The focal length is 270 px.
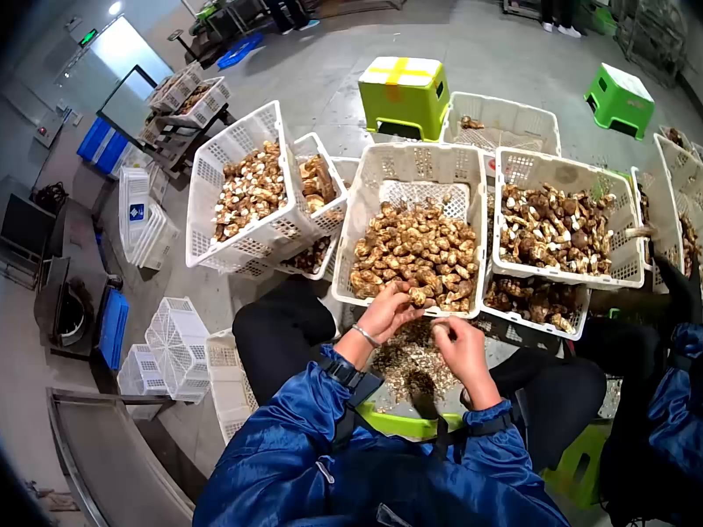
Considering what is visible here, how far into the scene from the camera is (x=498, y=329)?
0.797m

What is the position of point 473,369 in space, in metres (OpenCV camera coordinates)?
(0.186, 0.164, 0.362)

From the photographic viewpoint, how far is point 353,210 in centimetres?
74.0

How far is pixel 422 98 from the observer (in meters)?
0.914

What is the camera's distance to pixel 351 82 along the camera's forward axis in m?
1.512

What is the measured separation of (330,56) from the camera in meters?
1.669

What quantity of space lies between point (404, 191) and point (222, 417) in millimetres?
1092

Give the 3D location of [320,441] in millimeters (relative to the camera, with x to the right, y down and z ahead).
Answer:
(-50, 268, 341)

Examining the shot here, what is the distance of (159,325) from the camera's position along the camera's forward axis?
1112mm

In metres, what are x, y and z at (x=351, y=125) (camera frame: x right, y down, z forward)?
(-0.009, -0.740, 1.307)

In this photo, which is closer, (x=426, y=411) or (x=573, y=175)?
(x=573, y=175)

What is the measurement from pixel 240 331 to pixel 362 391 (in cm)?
27.2

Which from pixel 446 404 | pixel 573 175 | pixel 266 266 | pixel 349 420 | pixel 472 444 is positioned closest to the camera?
pixel 472 444

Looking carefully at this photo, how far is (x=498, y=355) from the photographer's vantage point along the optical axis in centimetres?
76.5

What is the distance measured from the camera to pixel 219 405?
33.25 inches

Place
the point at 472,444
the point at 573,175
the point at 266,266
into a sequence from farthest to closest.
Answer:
1. the point at 266,266
2. the point at 573,175
3. the point at 472,444

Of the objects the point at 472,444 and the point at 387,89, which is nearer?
the point at 472,444

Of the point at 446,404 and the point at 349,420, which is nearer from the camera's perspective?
the point at 349,420

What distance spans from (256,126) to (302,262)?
0.520 meters

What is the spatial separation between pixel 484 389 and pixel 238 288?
1126mm

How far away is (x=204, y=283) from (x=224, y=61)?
12.583 ft

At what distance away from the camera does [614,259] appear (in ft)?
1.712

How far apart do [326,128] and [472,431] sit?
1.490m
